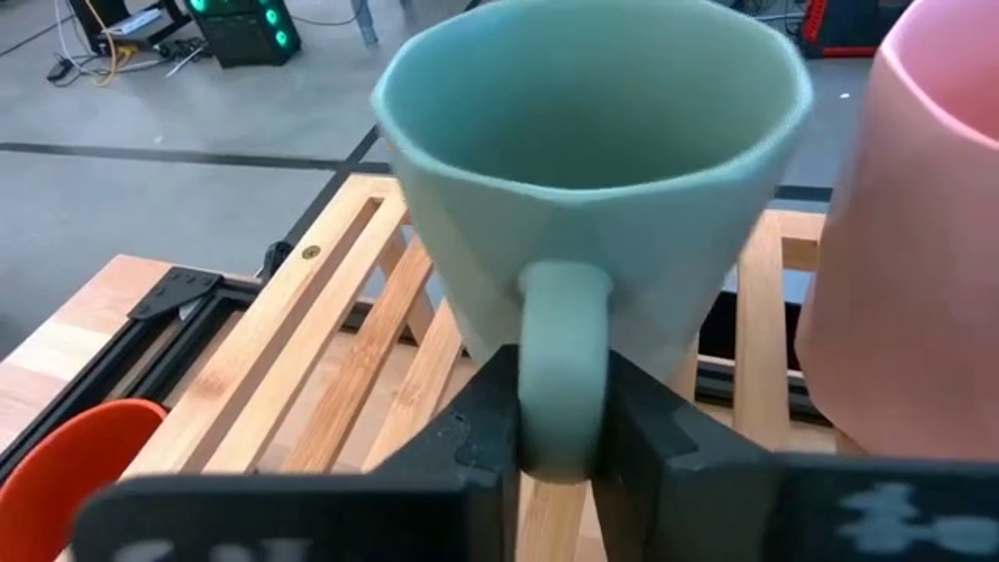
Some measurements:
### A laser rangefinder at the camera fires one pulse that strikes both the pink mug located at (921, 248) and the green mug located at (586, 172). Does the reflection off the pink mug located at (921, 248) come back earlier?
yes

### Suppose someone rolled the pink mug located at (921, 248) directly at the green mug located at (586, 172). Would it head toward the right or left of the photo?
left

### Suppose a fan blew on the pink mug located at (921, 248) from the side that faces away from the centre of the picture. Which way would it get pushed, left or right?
left

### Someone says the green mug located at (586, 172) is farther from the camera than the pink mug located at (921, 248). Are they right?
yes

